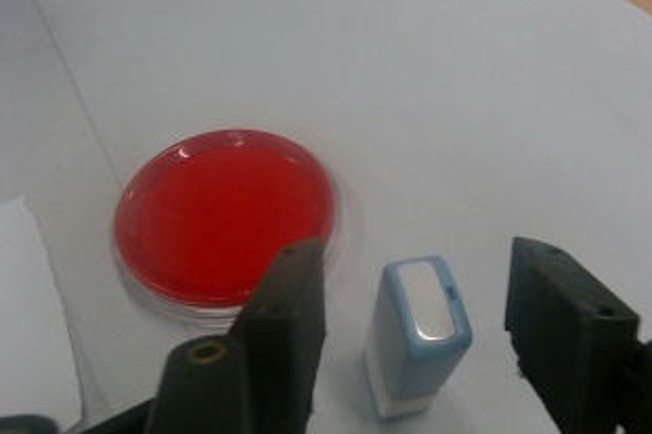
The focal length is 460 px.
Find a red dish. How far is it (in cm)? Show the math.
Location: (231, 196)
Edges: (136, 276), (304, 150)
Size in the image = sqrt((304 - 136)^2 + (276 - 150)^2) = 210 px
Physical size ≈ 7.4 cm
Depth = focal length * physical size / size in the image = 460 * 7.4 / 210 = 16.2 cm
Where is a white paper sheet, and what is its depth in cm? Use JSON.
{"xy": [5, 374], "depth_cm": 14.1}
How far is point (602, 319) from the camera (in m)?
0.07
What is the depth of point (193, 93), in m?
0.21
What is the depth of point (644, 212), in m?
0.19
